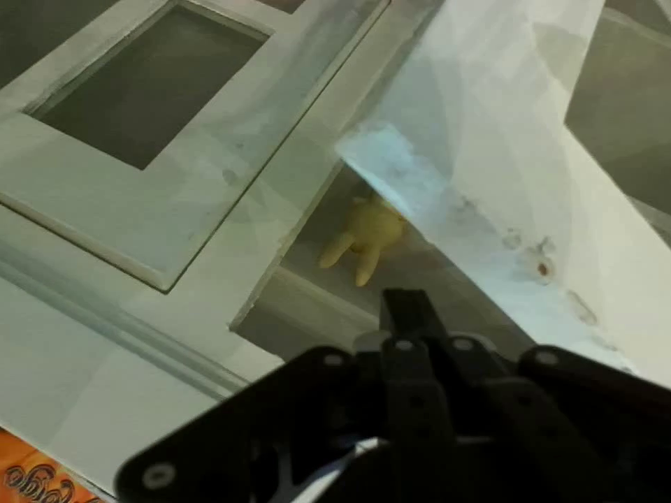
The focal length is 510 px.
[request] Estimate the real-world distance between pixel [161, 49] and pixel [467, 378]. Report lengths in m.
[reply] Straight line: 0.41 m.
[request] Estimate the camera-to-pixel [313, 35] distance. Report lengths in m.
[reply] I'd say 0.45 m.
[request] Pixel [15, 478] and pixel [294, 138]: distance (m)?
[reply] 0.32 m
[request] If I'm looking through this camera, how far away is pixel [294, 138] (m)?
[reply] Close to 0.40 m.
